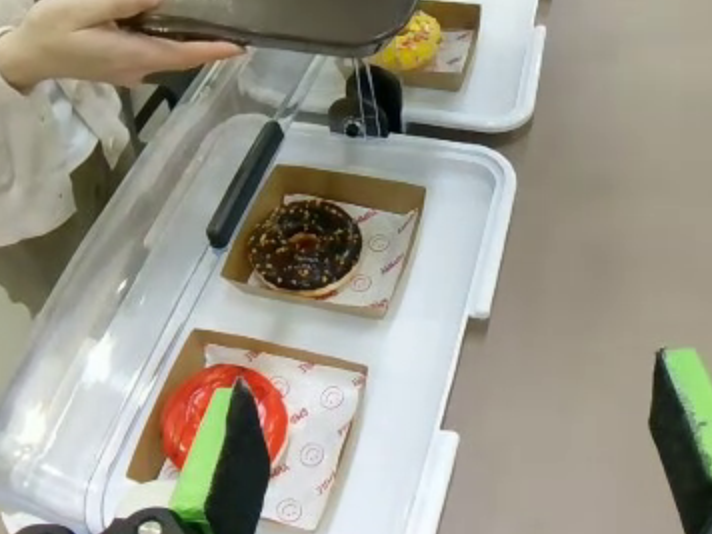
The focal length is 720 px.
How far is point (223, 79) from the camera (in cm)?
51.0
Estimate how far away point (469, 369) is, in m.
0.535
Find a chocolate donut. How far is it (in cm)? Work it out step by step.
Location: (305, 251)
Edges: (249, 249), (361, 249)
Span in pixels = 361 - 249 = 112 px
Actual span ≈ 9.3 cm
Distance from the camera = focal length · actual span / span in pixels = 720 · 9.3 / 112 = 59.8 cm
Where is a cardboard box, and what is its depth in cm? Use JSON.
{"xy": [345, 189], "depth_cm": 64.1}
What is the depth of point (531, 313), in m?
0.567
